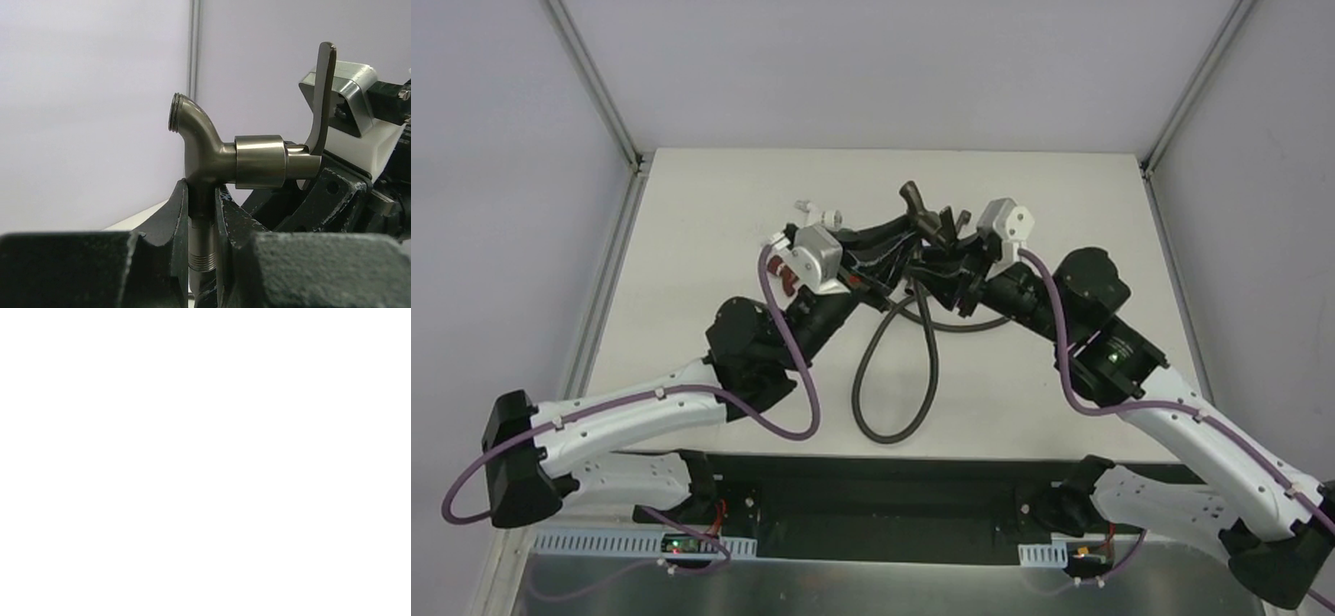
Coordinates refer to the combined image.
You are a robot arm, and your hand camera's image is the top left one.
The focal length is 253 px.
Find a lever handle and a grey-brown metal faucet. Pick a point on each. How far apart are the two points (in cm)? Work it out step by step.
Lever handle: at (322, 96), depth ~ 12.0 cm
Grey-brown metal faucet: at (218, 154), depth ~ 12.5 cm
Difference in the image plane ~ 5.7 cm
Depth difference = 12.5 - 12.0 = 0.5 cm
Straight-line distance = sqrt(difference in the image plane**2 + depth difference**2) = sqrt(5.7**2 + 0.5**2) = 5.7 cm
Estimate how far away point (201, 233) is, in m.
0.140
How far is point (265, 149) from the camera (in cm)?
12.6
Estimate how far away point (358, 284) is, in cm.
3.1
